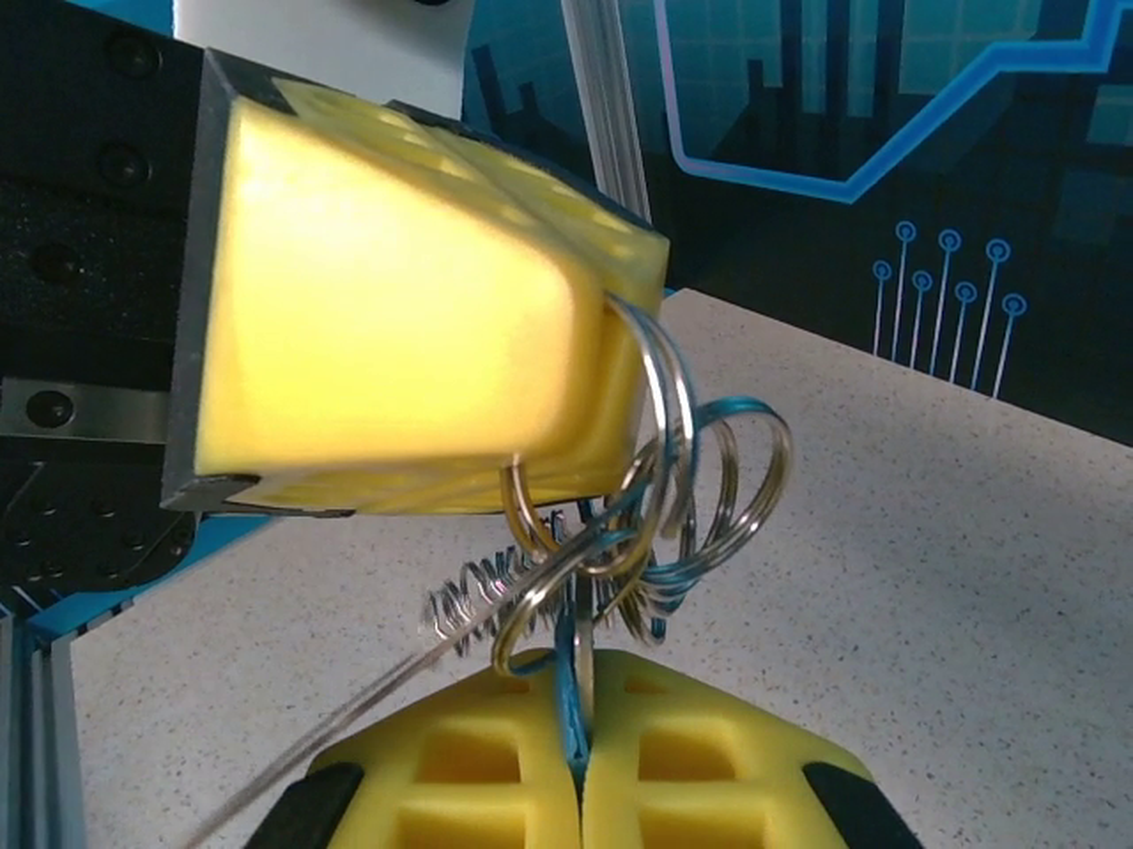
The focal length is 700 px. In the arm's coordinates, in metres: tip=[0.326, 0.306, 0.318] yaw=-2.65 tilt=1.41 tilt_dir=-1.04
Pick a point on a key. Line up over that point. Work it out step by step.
Key: at (578, 657)
Spot straight below the gripper: (579, 688)
Error right in the picture ≈ 0.005 m
Error up in the picture ≈ -0.012 m, after correcting for the viewing angle (in raw pixels, the point is above the landing spot)
Picture right, in the arm's axes = (cos(yaw), sin(yaw)) = (cos(-2.65), sin(-2.65)) = (-0.882, -0.472)
Picture up, in the arm's axes = (-sin(yaw), cos(yaw)) = (0.472, -0.882)
Move = error right × picture right + error up × picture up = 0.005 × (-0.882, -0.472) + (-0.012) × (0.472, -0.882) = (-0.010, 0.008) m
Goal = tip + move = (0.326, 0.306) + (-0.010, 0.008) = (0.316, 0.314) m
Length of the move = √((-0.010)² + 0.008²) = 0.013 m
Lined up already (within 0.02 m)? 0.013 < 0.02, so yes
